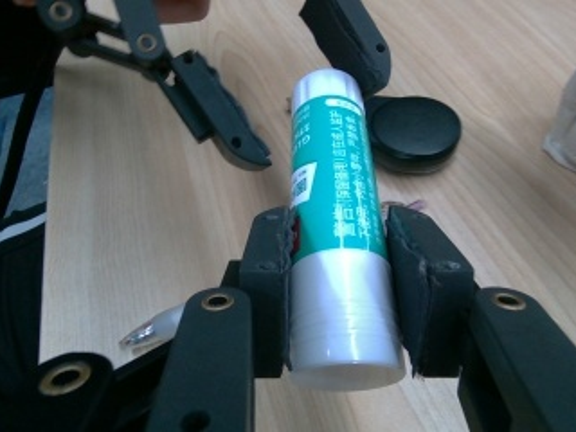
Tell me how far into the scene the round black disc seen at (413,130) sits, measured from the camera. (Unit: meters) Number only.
0.202

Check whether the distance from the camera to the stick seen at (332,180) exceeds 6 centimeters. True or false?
True

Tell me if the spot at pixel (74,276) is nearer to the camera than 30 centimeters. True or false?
True

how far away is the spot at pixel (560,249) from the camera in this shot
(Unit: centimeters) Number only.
17.2

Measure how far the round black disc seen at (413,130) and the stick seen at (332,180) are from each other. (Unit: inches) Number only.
5.3

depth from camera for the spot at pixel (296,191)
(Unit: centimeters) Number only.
9.1

